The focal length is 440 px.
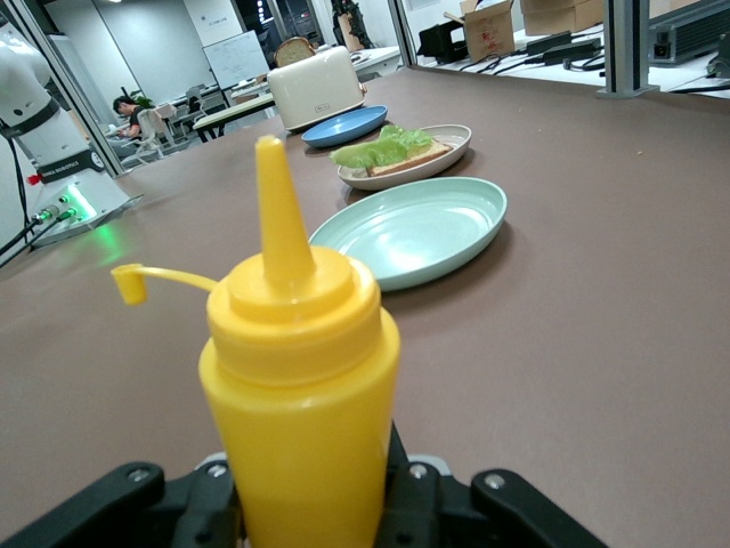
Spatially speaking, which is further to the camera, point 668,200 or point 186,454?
point 668,200

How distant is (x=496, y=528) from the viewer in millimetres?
97

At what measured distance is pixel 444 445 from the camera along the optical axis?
0.756 ft

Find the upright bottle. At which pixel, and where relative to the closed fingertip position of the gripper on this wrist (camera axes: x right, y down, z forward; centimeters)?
(302, 387), offset (-0.1, -3.9, -8.1)

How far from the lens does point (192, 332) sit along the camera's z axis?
0.421 meters

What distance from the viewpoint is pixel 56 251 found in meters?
0.891

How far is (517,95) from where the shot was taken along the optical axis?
0.815 metres

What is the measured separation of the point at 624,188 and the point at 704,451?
277mm

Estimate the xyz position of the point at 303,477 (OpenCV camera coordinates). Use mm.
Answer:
(-13, 42, 91)

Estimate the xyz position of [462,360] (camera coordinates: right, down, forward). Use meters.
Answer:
(0.060, 0.053, 0.279)

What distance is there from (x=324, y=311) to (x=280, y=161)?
2.8 centimetres

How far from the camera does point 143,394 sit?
1.178 ft

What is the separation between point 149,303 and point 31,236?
69.9cm

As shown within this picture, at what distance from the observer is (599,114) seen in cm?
58.8

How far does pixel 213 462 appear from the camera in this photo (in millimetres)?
121

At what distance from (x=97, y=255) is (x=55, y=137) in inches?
16.01

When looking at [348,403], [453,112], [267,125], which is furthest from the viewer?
[267,125]

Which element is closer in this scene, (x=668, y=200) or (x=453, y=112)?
(x=668, y=200)
